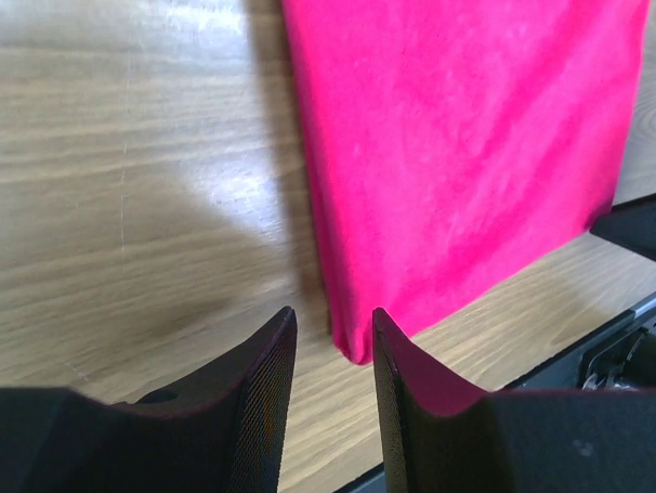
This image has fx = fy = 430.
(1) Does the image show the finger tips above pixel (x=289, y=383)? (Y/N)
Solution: Y.
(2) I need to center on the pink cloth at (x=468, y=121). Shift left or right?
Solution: I'm going with right.
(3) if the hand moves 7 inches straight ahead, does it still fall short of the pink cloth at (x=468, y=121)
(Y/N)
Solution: N
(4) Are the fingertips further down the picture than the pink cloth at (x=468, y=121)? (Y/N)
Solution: Y.
